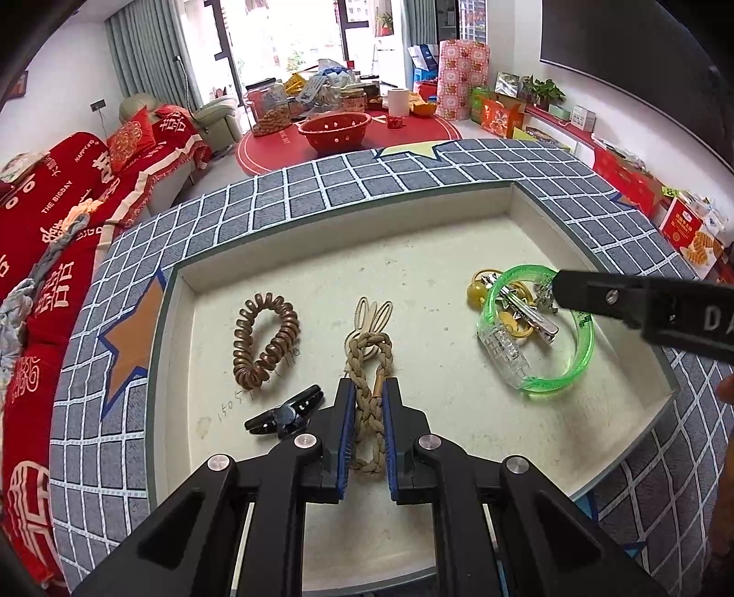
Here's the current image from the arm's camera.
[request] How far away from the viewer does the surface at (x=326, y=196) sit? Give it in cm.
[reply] 26.9
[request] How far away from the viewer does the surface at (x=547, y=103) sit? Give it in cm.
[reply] 136.6
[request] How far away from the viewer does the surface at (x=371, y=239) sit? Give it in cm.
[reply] 21.1
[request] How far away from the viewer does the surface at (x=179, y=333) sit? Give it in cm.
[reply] 16.6
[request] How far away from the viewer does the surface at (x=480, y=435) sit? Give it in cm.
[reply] 12.5
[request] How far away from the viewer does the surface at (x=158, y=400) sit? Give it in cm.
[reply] 12.3
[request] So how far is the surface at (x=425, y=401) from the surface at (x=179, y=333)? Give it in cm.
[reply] 16.8
